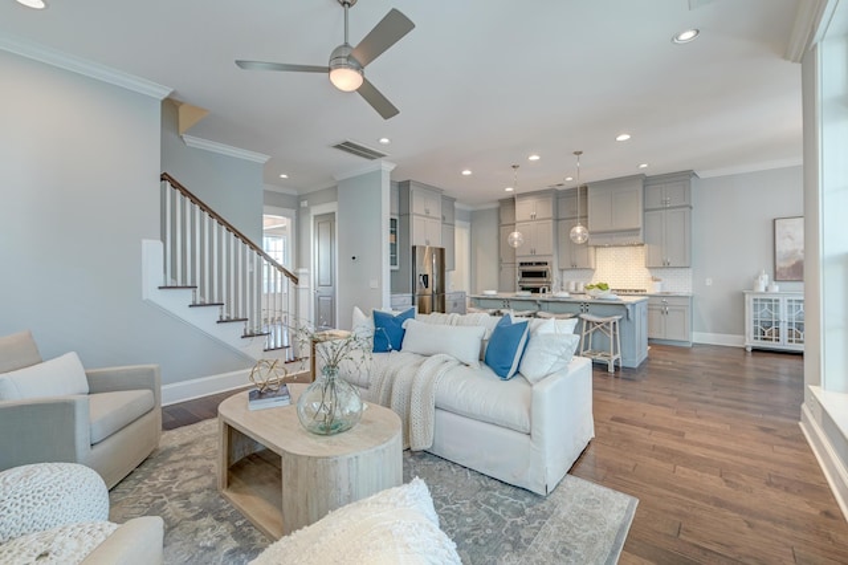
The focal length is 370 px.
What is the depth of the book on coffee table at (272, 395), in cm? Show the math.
Edges: (248, 400), (290, 394)
Physical size ≈ 24.7 cm
Size in pixels = √((290 − 248)² + (400 − 394)²) = 42 px
Depth = focal length × physical size / size in pixels = 370 × 24.7 / 42 = 217.6 cm
